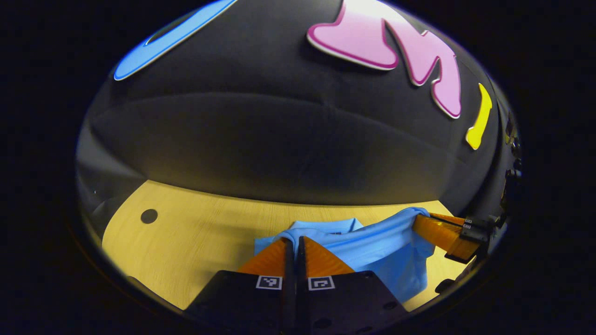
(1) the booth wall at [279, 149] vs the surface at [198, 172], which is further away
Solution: the surface at [198, 172]
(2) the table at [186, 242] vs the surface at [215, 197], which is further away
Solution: the surface at [215, 197]
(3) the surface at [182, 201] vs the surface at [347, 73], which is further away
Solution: the surface at [182, 201]
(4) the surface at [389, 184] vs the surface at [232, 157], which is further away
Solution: the surface at [389, 184]
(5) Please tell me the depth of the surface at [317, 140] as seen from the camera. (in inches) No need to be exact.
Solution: 8 inches
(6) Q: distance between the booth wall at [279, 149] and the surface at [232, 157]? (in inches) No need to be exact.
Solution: 3 inches
